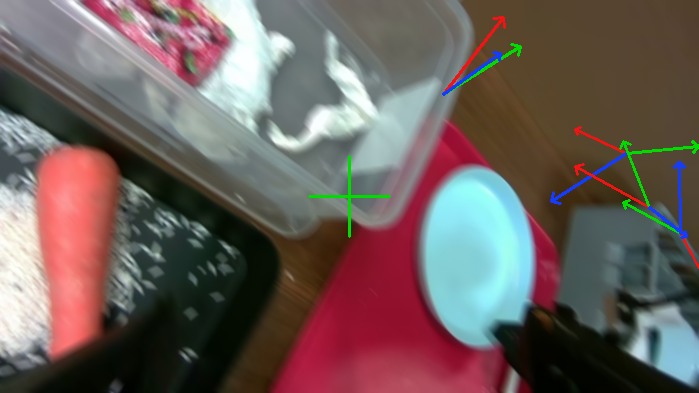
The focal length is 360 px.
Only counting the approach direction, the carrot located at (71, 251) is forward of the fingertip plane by 2.9 inches.
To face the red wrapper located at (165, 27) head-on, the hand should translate 4.5 inches left and 2.8 inches up.
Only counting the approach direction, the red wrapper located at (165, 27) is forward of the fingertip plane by 6.8 inches.
